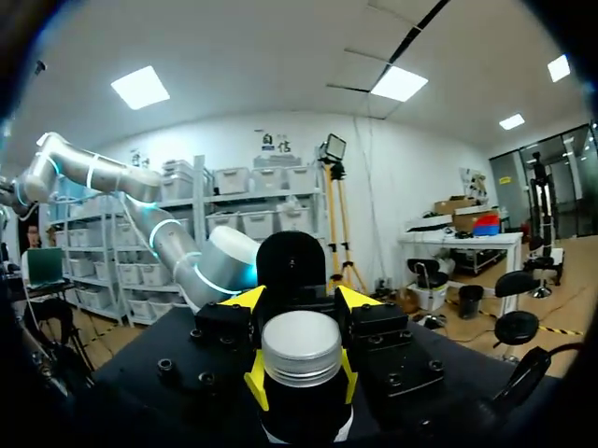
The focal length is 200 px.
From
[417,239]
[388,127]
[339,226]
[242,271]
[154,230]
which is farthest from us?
[388,127]

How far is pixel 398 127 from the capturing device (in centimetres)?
267.8

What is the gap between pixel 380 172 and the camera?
2516 mm

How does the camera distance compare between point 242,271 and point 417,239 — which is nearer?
point 242,271

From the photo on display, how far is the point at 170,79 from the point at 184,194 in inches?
51.66

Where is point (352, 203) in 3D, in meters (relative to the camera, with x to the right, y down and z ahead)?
(0.610, -0.209, 2.394)

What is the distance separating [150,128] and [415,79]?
3532mm

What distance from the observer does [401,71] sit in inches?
57.99

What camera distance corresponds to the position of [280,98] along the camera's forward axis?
2087mm

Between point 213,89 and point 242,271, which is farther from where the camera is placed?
point 213,89

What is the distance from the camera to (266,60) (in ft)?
4.681

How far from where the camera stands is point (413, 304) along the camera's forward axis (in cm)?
169.6

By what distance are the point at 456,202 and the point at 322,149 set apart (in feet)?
7.465

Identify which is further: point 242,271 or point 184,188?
point 184,188

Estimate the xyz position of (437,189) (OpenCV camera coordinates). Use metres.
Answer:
(2.234, -0.528, 2.702)

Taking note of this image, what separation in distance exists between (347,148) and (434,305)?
7.157 feet

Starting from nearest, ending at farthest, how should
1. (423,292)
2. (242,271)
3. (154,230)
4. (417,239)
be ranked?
(242,271), (154,230), (423,292), (417,239)

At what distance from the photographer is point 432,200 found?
265.6cm

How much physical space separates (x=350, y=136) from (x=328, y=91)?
71.7 cm

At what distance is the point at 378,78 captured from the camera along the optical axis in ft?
5.633

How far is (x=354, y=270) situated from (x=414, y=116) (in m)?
2.566

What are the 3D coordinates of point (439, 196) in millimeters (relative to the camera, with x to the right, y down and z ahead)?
(2266, -404, 2701)

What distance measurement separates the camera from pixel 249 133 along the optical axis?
2273mm
